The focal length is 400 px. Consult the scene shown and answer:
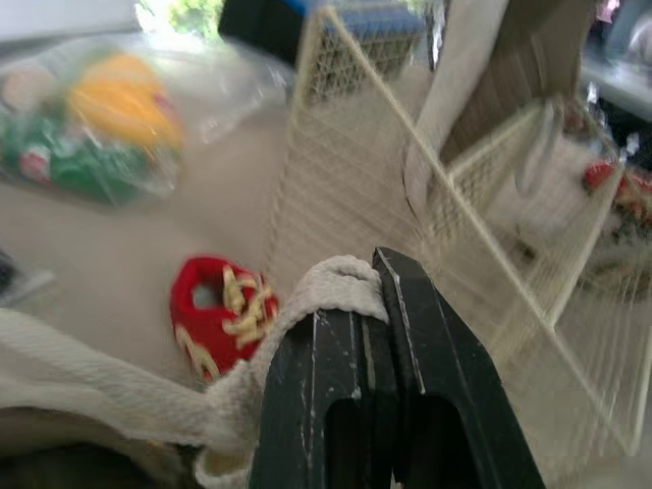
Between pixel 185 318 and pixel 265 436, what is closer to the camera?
pixel 265 436

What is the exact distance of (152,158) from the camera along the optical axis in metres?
0.368

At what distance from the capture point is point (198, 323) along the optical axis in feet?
0.870

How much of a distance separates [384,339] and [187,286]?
237 millimetres

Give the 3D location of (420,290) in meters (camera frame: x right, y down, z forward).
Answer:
(0.016, 0.008, 0.072)

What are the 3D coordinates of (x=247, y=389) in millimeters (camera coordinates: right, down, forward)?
(-16, 29, 80)

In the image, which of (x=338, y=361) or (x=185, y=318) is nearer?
(x=338, y=361)

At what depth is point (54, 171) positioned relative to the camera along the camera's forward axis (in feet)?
1.096

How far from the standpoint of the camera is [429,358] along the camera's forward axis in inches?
2.38

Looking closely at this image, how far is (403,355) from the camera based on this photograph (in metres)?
0.062

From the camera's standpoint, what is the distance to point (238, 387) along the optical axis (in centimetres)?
8.1

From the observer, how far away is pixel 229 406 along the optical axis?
8.1cm

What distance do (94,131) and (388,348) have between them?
0.379 m

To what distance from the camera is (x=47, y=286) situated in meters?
0.281

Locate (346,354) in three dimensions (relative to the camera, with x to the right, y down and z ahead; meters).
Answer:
(0.003, 0.017, 0.061)

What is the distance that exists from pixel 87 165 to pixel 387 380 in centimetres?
36.3

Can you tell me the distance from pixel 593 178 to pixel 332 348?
0.676 metres

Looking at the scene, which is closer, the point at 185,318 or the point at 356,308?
the point at 356,308

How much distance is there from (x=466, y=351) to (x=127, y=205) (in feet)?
1.133

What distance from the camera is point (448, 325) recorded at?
0.066 m
